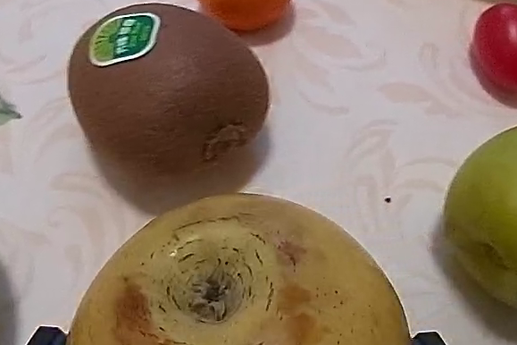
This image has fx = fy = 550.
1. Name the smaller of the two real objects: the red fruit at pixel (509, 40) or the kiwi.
red fruit
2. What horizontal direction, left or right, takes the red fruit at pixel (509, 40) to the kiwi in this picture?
left
